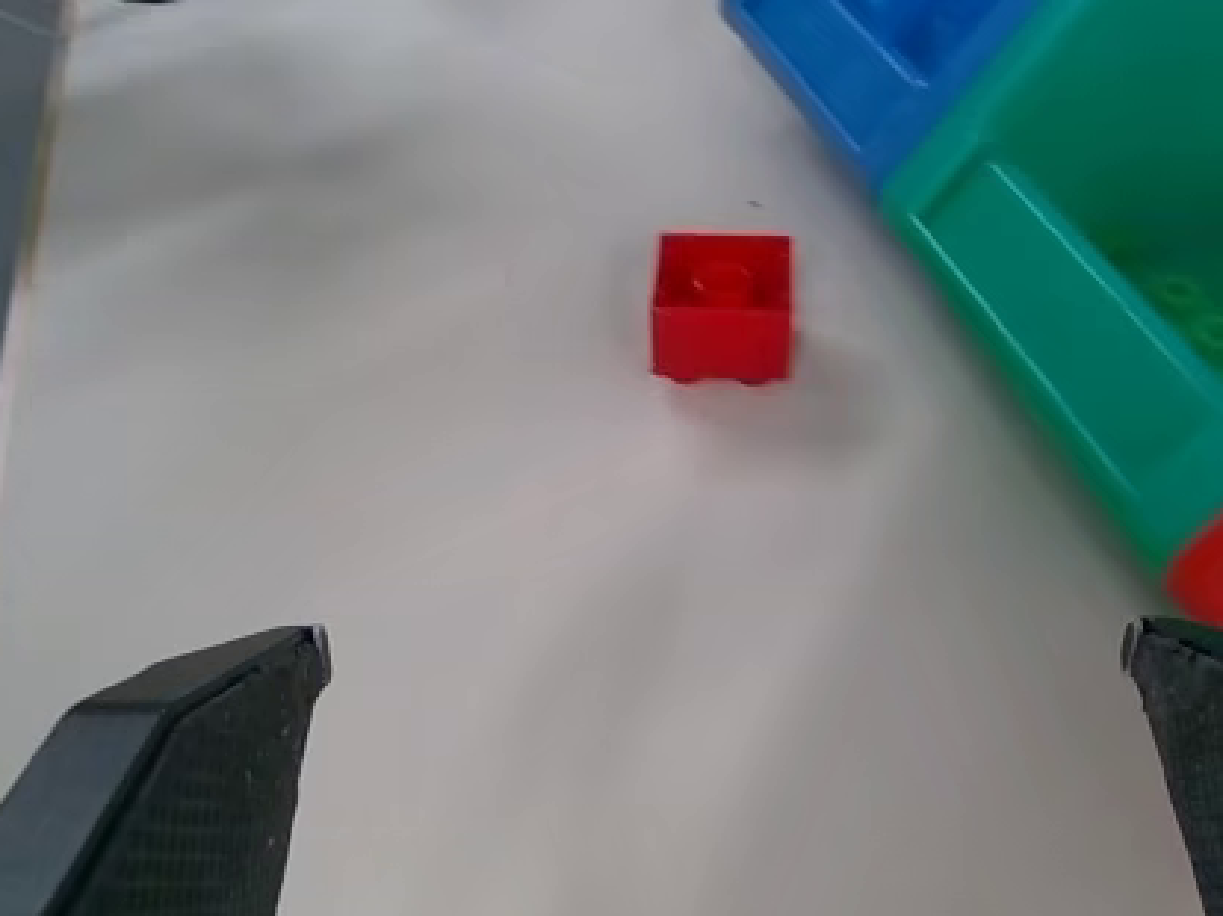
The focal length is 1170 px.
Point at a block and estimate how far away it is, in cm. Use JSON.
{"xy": [725, 308], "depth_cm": 26.4}
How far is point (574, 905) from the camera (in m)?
0.194
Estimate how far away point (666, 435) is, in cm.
26.6
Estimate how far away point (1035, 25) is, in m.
0.241
